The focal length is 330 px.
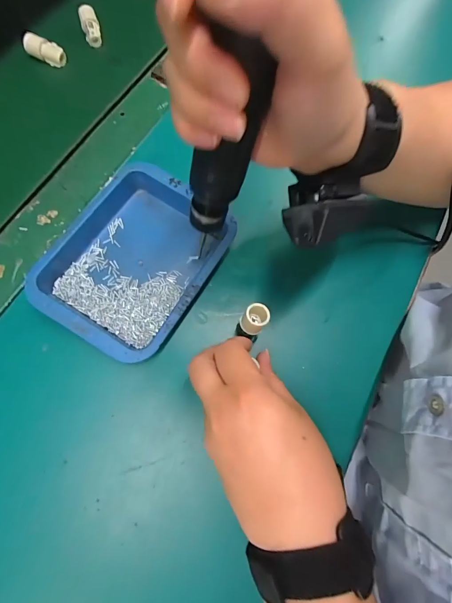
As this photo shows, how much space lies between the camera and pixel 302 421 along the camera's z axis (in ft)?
0.650

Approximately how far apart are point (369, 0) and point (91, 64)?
501 mm

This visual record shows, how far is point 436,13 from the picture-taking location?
0.614m

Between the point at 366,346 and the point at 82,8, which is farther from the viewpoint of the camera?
the point at 82,8

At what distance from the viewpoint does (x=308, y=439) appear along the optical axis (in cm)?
19.1

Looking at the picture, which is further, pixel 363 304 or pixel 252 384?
pixel 363 304

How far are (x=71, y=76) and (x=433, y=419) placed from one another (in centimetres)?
47.6

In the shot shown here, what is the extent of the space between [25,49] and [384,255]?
444mm

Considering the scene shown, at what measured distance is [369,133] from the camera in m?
0.179

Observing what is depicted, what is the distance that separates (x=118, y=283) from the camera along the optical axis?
0.282m

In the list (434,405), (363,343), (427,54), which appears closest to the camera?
(434,405)

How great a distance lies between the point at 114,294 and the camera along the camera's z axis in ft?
0.916

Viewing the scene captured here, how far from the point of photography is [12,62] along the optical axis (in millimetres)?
361

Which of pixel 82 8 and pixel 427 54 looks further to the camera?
pixel 427 54

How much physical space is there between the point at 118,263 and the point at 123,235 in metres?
0.029

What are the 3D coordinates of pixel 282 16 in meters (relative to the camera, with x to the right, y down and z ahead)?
(0.019, -0.095, 0.109)

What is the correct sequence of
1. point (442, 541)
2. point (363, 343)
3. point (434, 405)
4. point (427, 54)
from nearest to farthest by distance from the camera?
point (442, 541)
point (434, 405)
point (363, 343)
point (427, 54)

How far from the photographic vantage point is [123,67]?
1.256 ft

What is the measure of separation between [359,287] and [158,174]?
21.8 centimetres

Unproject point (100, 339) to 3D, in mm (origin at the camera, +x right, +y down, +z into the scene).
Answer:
(-97, 30, 252)

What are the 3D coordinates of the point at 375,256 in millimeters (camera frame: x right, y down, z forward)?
(148, -45, 323)

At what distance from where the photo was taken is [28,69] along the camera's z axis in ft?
1.196

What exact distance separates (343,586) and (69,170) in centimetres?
37.6
